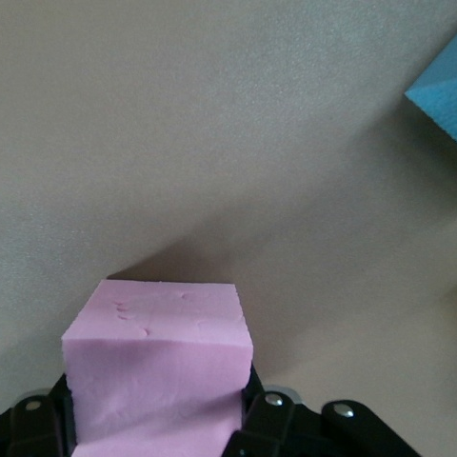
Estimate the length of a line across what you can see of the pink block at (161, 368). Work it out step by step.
Actual size ≈ 6.0 cm
Edges: (66, 368), (249, 368)
Size in pixels = 249 − 66 = 183 px
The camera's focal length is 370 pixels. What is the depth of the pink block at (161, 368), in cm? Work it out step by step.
Distance = focal length × actual size ÷ size in pixels = 370 × 6.0 ÷ 183 = 12.1 cm
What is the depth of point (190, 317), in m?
0.135
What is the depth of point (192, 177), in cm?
16.7
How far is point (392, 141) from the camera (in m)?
0.161
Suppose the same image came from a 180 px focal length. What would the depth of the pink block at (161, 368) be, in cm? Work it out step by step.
Distance = focal length × actual size ÷ size in pixels = 180 × 6.0 ÷ 183 = 5.9 cm
